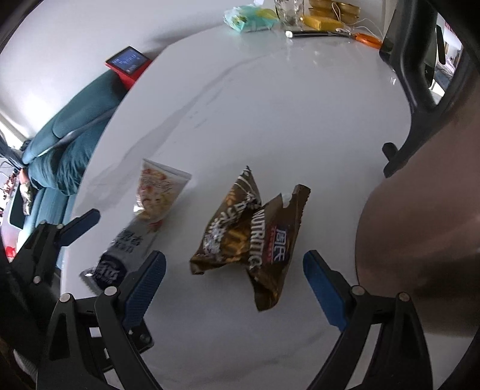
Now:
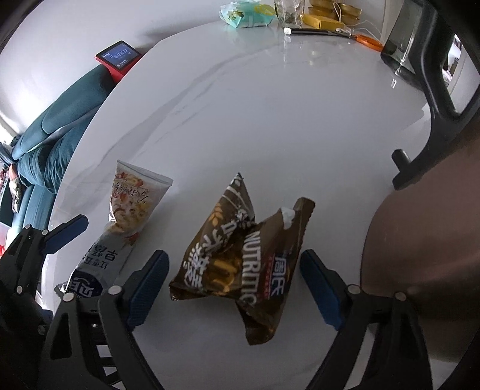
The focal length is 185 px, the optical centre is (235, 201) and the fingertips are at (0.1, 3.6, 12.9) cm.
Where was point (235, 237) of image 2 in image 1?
[245, 215]
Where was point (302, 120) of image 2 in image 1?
[302, 119]
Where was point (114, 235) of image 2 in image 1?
[141, 222]
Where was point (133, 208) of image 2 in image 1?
[158, 198]
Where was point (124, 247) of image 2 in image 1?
[149, 233]
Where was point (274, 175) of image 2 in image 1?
[278, 168]
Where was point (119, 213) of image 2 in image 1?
[146, 203]
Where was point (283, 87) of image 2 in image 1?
[286, 89]
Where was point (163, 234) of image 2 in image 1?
[184, 220]
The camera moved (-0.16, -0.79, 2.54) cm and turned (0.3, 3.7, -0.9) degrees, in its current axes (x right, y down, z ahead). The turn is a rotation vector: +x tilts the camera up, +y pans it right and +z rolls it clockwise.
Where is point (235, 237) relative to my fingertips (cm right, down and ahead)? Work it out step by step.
In image 1: (245, 215)
Lens distortion: small
With the camera's turn undone = (245, 215) rotated by (-0.3, -3.7, 0.9) degrees = (233, 216)
Shift in y = 216 - 237 = -21 px
Pixels from centre = 216 - 201 = 15 px
Depth = (focal length * move down - pixels from centre * move ahead) / shift = (185 * (-0.79) - 15 * 2.54) / (-21) = (-146.15 - 38.1) / (-21) = -184.25 / (-21) = 8.8 cm
Right of the camera = (x - centre x) * depth / focal length = (235 - 235) * 8.8 / 185 = 0.0 cm
Down from the camera = (y - centre y) * depth / focal length = (237 - 201) * 8.8 / 185 = 1.7 cm
Offset = (right, down, depth) - fingertips = (0.0, 1.7, 8.8) - (0.1, 3.6, 12.9) = (-0.1, -1.9, -4.1) cm
Between the fingers? no
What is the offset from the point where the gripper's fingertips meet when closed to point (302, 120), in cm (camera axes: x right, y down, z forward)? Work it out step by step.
In image 1: (302, 119)
Lens distortion: too large to triangulate
Depth ≈ 16.2 cm
Right of the camera ≈ 6.7 cm
Down from the camera ≈ -8.0 cm
Offset = (right, down, depth) - fingertips = (6.7, -8.0, 16.2) - (0.1, 3.6, 12.9) = (6.6, -11.6, 3.3) cm
Between the fingers? no
